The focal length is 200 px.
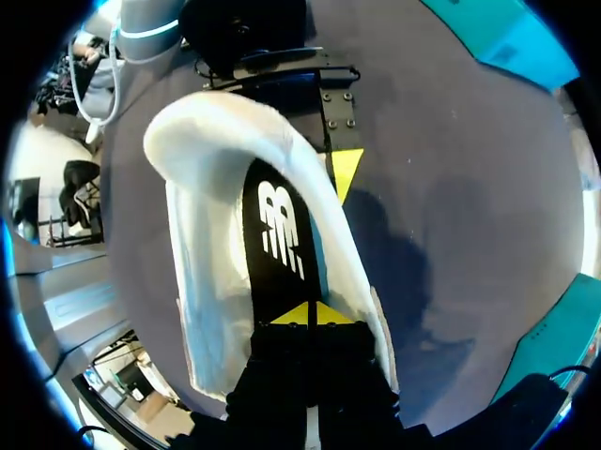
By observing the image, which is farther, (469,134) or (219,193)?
(469,134)

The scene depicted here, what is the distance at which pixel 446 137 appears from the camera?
0.443 ft

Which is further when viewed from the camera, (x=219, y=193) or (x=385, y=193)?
(x=385, y=193)

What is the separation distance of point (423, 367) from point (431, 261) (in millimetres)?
131

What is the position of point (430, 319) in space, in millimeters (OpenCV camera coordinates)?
(113, 86, 153)

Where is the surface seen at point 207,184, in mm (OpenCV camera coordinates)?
(-55, -24, 90)

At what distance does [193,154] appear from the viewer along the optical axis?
6.3 cm

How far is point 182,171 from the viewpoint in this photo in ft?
0.222

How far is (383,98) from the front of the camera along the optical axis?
139 millimetres

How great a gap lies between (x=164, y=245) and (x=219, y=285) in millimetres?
137

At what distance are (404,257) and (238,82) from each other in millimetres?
184

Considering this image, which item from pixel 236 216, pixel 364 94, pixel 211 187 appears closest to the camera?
pixel 211 187

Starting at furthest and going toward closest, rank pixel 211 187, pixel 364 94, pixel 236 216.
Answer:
pixel 364 94 → pixel 236 216 → pixel 211 187

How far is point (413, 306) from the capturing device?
0.507 ft

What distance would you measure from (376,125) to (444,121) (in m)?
0.072

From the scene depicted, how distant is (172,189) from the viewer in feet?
0.235

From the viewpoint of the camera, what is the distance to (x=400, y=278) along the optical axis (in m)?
0.154

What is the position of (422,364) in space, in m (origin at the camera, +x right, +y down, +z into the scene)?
(0.121, 0.150, 0.159)

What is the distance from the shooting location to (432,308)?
152mm

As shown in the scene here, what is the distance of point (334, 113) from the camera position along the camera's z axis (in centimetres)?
11.1

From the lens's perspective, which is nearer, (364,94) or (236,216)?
(236,216)

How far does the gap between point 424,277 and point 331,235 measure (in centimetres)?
12.0

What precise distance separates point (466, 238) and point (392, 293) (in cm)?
8.7
